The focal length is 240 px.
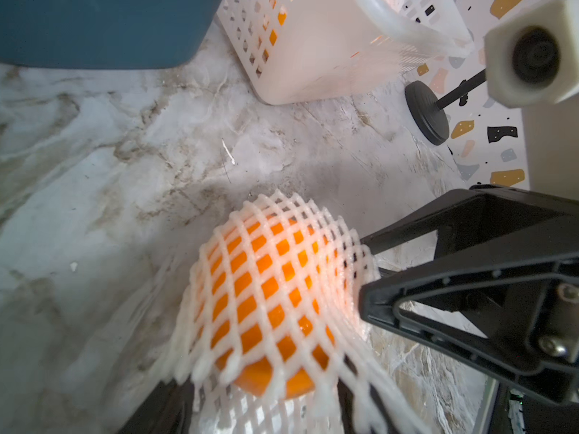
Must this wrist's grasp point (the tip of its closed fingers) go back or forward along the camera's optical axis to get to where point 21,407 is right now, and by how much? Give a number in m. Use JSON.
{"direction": "back", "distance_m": 0.018}

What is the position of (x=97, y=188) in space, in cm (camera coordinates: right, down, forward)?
(-9.4, -1.3, 11.0)

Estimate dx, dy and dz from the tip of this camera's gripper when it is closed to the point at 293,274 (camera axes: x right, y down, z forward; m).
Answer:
(0.011, -0.032, 0.003)

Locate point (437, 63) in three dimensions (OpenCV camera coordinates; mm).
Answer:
(286, -280, 519)

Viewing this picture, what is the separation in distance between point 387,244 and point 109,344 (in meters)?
0.140

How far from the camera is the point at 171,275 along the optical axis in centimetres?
12.0

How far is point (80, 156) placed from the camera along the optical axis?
110 mm

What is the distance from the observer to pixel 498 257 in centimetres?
9.3

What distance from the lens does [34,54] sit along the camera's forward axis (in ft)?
0.322

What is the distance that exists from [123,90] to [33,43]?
0.041m

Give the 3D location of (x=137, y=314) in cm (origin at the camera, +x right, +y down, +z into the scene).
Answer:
(-7.1, 4.3, 10.5)

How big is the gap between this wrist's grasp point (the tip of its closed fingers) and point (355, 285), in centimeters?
5.5

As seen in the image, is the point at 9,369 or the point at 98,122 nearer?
the point at 9,369

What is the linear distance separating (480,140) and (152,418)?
0.633 m

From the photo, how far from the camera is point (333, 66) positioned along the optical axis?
15.8 centimetres

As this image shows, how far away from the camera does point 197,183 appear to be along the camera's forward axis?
145mm

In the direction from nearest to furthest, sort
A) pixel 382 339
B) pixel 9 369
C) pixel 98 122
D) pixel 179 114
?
1. pixel 9 369
2. pixel 98 122
3. pixel 179 114
4. pixel 382 339

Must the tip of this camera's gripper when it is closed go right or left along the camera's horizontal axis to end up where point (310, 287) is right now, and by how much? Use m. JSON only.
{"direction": "right", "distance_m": 0.017}

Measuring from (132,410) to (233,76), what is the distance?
0.678ft

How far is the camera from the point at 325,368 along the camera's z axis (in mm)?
79

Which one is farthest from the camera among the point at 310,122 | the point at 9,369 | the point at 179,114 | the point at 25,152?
the point at 310,122

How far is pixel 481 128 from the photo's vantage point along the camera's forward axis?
50.9cm

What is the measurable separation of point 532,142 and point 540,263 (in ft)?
0.216

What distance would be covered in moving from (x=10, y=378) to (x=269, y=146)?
0.179 metres

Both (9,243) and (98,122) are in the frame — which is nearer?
(9,243)

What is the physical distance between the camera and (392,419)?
0.206ft

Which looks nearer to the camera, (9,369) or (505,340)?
(9,369)
